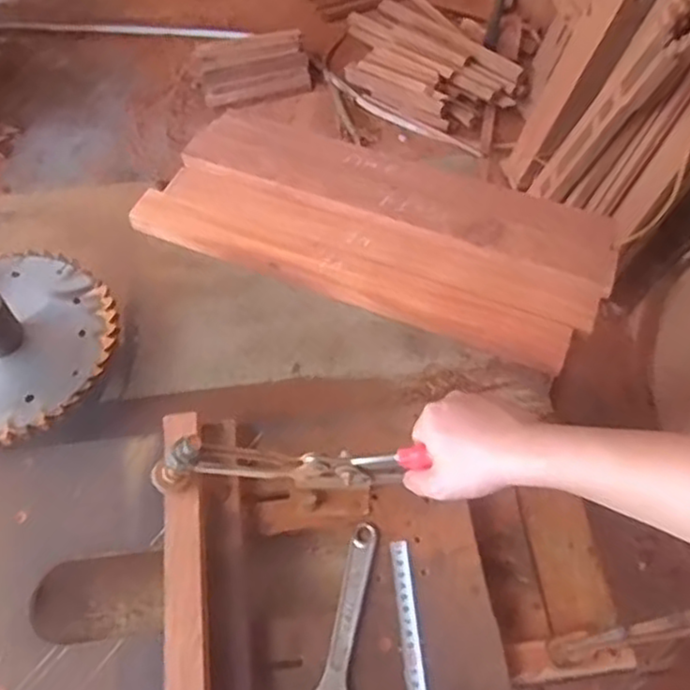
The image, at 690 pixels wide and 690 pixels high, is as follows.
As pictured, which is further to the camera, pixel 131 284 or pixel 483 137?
pixel 483 137

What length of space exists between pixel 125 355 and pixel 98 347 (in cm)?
8.8

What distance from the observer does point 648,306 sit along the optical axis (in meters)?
1.715

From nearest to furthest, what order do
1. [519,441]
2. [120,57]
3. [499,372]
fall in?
[519,441] → [499,372] → [120,57]

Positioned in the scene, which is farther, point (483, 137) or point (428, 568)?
point (483, 137)

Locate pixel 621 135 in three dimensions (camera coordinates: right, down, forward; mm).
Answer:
(631, -482, 1614)

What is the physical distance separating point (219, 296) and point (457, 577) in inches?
17.31

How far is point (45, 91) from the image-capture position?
2.388 metres

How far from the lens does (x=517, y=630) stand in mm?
691

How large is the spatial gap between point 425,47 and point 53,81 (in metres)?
1.277

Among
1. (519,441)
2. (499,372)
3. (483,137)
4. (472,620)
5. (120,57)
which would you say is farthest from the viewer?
(120,57)

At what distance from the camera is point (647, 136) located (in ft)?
5.132

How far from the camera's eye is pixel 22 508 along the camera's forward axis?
0.702 meters

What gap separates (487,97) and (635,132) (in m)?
0.739

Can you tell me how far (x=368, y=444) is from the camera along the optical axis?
736mm

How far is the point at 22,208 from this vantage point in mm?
987

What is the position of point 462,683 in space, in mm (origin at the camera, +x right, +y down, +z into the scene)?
(100, 287, 626)

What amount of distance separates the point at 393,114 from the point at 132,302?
5.225ft

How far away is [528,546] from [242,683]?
314mm

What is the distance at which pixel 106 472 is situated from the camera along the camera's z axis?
730 millimetres

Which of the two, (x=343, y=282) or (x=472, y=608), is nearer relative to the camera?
(x=472, y=608)

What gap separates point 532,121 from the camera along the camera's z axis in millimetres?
2068

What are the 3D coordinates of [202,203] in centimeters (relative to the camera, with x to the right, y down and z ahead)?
(-19.1, -19.1, 94.8)
